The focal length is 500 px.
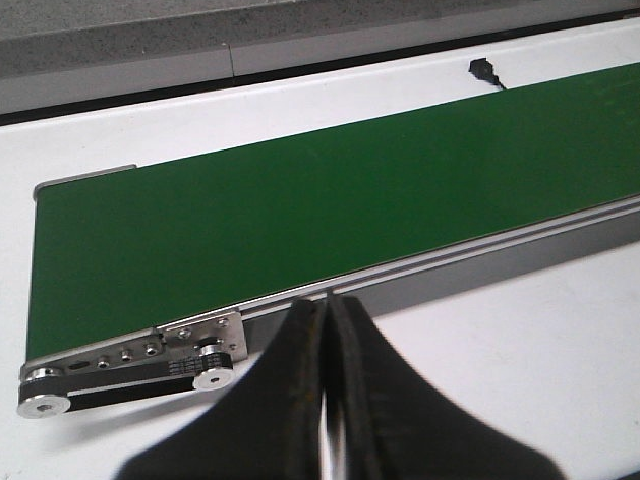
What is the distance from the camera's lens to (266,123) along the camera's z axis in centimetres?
54.2

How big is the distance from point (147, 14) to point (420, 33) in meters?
0.321

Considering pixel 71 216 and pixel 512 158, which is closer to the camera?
pixel 71 216

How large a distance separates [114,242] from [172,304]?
73mm

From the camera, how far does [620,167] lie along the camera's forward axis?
0.397 meters

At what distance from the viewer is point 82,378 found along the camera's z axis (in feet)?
0.994

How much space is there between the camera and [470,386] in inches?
14.28

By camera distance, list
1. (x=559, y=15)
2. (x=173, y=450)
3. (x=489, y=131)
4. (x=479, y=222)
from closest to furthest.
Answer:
(x=173, y=450)
(x=479, y=222)
(x=489, y=131)
(x=559, y=15)

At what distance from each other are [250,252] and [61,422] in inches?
6.78

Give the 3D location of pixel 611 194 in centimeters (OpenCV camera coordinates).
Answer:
(22.2, -3.5, 38.2)

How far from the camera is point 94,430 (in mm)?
347

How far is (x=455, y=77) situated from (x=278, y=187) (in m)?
0.315

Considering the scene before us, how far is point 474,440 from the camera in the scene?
2.56 inches

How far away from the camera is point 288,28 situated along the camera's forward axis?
0.550 meters

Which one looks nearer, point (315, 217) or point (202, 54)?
point (315, 217)

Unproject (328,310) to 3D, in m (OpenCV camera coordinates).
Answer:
(0.002, 0.017, 0.118)

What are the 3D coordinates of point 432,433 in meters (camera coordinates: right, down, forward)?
(0.015, 0.025, 0.067)

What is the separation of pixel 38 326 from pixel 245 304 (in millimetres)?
129

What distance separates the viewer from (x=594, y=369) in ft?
1.209

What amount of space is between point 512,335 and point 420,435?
35.0cm

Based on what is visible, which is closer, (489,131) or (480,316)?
(480,316)

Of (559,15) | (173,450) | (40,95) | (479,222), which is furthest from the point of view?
(559,15)

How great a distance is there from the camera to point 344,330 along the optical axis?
0.337 ft
